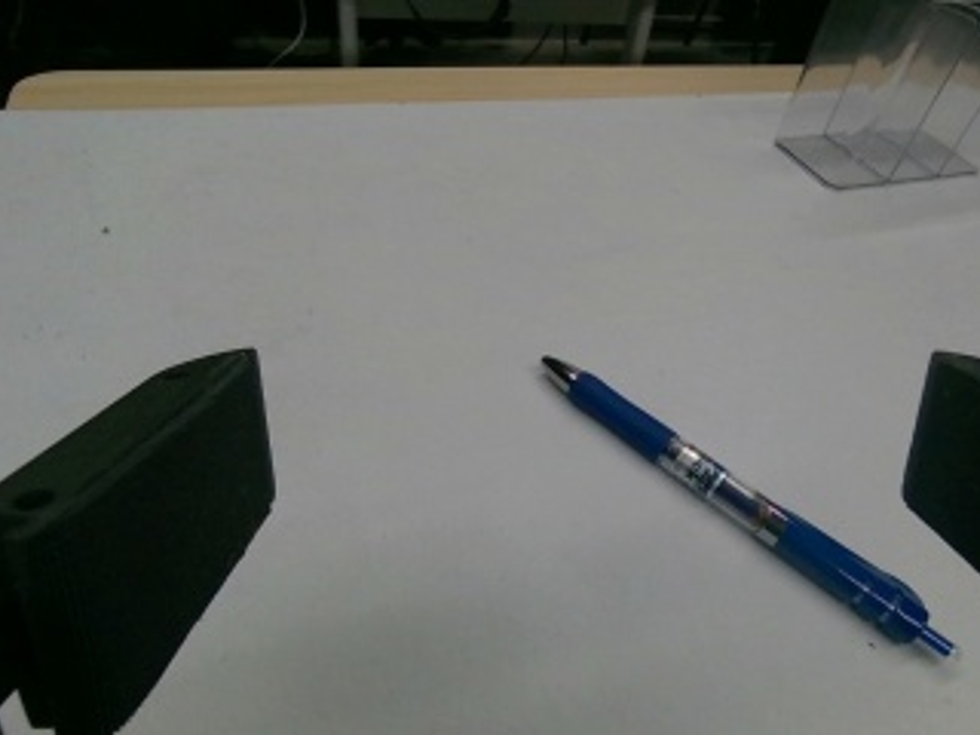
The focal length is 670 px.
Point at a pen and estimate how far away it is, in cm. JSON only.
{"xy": [852, 580], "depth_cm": 19.1}
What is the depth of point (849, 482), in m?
0.23
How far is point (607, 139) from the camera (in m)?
0.38
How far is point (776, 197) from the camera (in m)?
0.36
